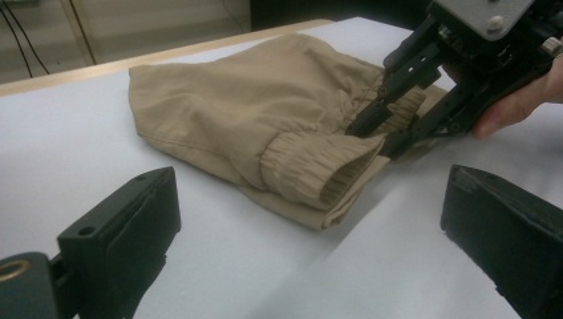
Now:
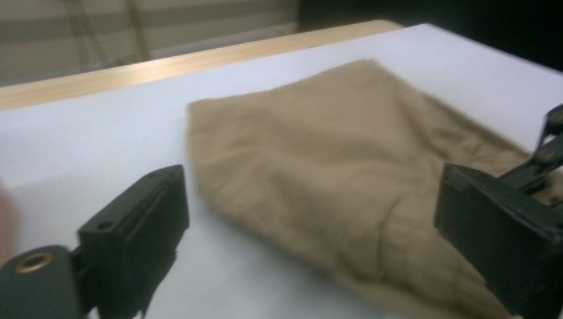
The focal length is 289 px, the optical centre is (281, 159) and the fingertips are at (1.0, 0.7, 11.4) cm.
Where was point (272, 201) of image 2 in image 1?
[195, 136]
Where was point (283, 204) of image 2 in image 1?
[203, 137]
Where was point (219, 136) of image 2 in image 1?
[157, 90]
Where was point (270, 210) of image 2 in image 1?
[193, 143]
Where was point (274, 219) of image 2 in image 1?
[196, 150]
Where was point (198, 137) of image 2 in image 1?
[138, 92]
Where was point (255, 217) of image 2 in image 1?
[183, 149]
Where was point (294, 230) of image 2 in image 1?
[210, 158]
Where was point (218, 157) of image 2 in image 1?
[154, 103]
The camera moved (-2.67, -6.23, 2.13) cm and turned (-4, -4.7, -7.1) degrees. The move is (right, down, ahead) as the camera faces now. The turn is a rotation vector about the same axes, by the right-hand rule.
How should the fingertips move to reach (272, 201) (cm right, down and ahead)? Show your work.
In image 1: (195, 136)
Lens distortion: small
With the camera's turn undone = (195, 136) rotated by (4, 4.7, 7.1) degrees = (224, 107)
Shift in y = 107 − 201 = -94 px
Pixels from centre = 107 − 159 = -52 px
Depth = (focal length × move down − pixels from centre × move ahead) ÷ shift = (289 × (-6.23) − (-52) × 2.13) ÷ (-94) = (-1800.47 − (-110.76)) ÷ (-94) = -1689.71 ÷ (-94) = 18.0 cm
Right of the camera = (x − centre x) × depth ÷ focal length = (272 − 281) × 18.0 ÷ 289 = -0.6 cm
Down from the camera = (y − centre y) × depth ÷ focal length = (201 − 159) × 18.0 ÷ 289 = 2.6 cm
From the fingertips = (right, down, depth) − fingertips = (-0.6, 2.6, 18.0) − (1.0, 0.7, 11.4) = (-1.6, 1.9, 6.6) cm
Is that point where the fingertips would close? no
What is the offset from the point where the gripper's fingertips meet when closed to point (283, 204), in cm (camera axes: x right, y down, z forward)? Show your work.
In image 1: (203, 137)
Lens distortion: small
With the camera's turn undone = (203, 137) rotated by (4, 4.7, 7.1) degrees = (232, 109)
Shift in y = 109 − 204 = -95 px
Pixels from centre = 109 − 159 = -50 px
Depth = (focal length × move down − pixels from centre × move ahead) ÷ shift = (289 × (-6.23) − (-50) × 2.13) ÷ (-95) = (-1800.47 − (-106.5)) ÷ (-95) = -1693.97 ÷ (-95) = 17.8 cm
Right of the camera = (x − centre x) × depth ÷ focal length = (283 − 281) × 17.8 ÷ 289 = 0.1 cm
Down from the camera = (y − centre y) × depth ÷ focal length = (204 − 159) × 17.8 ÷ 289 = 2.8 cm
From the fingertips = (right, down, depth) − fingertips = (0.1, 2.8, 17.8) − (1.0, 0.7, 11.4) = (-0.9, 2.1, 6.4) cm
Is that point where the fingertips would close? no
